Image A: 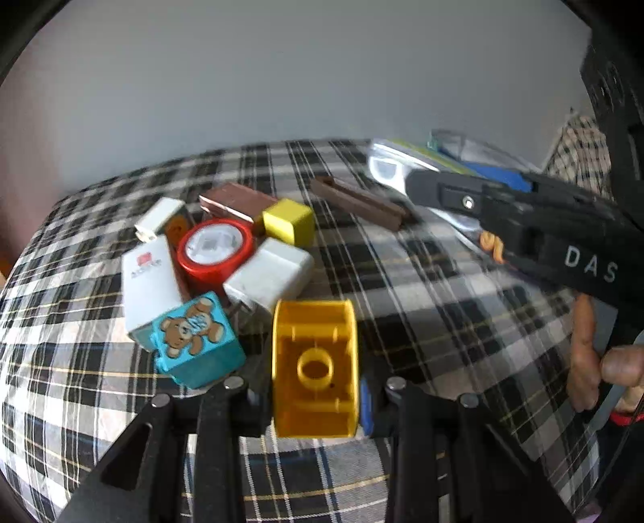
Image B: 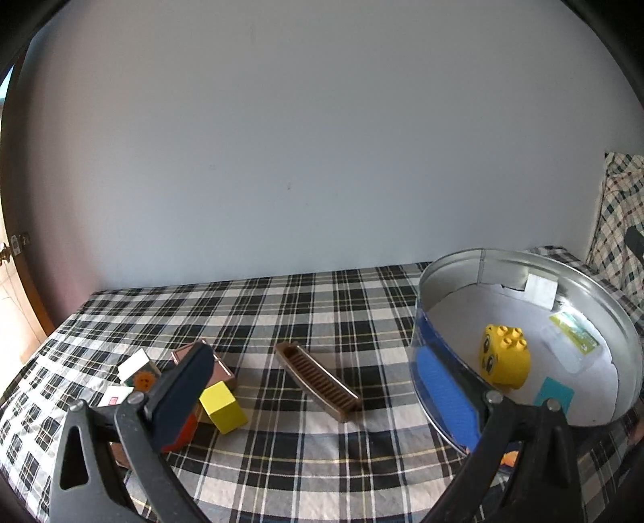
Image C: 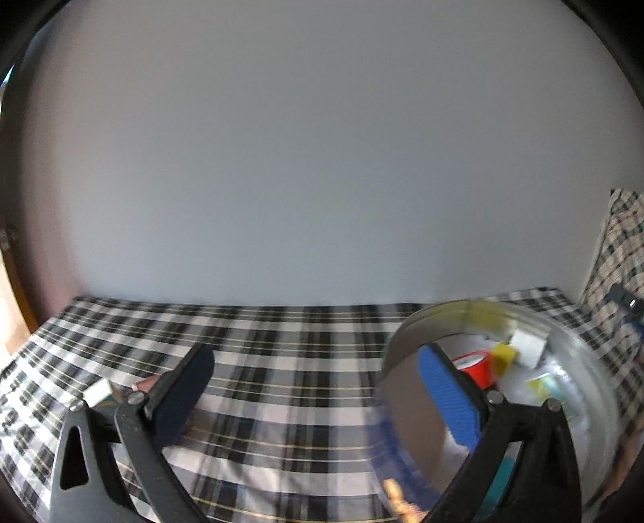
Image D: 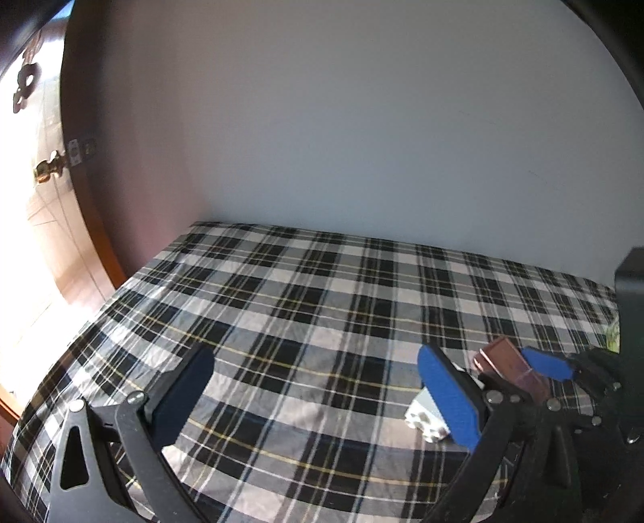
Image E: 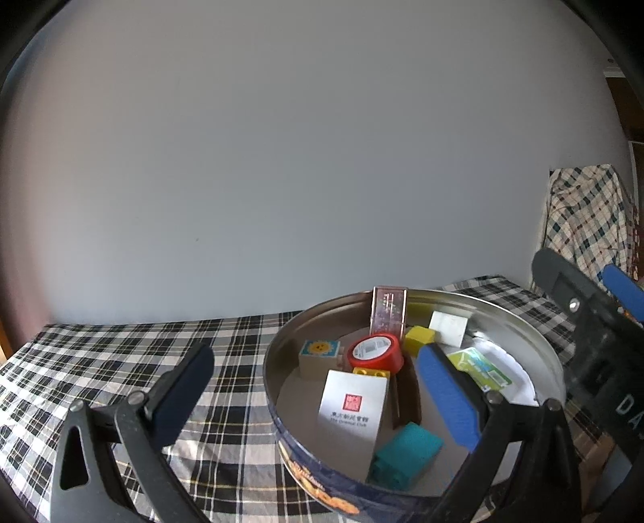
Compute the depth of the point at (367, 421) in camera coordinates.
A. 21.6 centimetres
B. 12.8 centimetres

B

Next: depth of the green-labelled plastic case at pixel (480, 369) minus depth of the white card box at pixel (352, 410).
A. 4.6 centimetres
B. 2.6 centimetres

A

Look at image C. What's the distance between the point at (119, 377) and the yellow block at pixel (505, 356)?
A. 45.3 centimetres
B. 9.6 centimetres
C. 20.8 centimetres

A

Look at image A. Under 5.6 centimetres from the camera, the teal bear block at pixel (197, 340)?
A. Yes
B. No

B

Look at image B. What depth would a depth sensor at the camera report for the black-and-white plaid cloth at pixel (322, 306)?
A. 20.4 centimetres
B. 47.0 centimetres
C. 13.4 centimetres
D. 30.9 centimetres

D

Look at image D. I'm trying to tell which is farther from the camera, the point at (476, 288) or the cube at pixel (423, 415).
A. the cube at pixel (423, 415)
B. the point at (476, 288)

B

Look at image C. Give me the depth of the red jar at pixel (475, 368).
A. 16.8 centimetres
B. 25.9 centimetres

A

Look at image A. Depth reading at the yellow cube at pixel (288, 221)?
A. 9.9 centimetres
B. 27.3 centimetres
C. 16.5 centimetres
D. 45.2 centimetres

C

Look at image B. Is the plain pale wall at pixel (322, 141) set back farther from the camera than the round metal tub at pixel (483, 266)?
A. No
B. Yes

B

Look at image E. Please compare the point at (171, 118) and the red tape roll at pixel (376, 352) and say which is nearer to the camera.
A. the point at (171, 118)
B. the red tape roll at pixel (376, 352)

B

